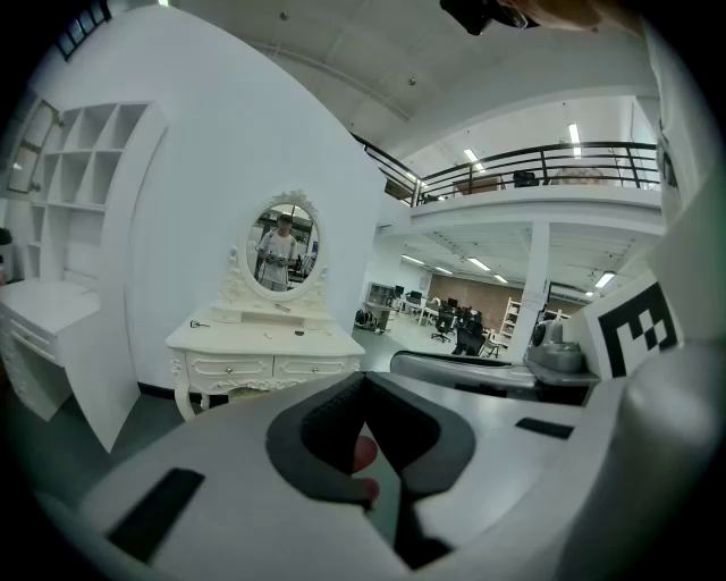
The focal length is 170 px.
How far is the spot at (351, 184) from me, looking through this camera? Use feet. -> 3.8 feet
please estimate depth for the table located at (267, 337)
Use feet. -> 2.6 feet
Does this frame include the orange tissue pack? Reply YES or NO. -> NO
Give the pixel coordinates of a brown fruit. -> This photo doesn't show any brown fruit.
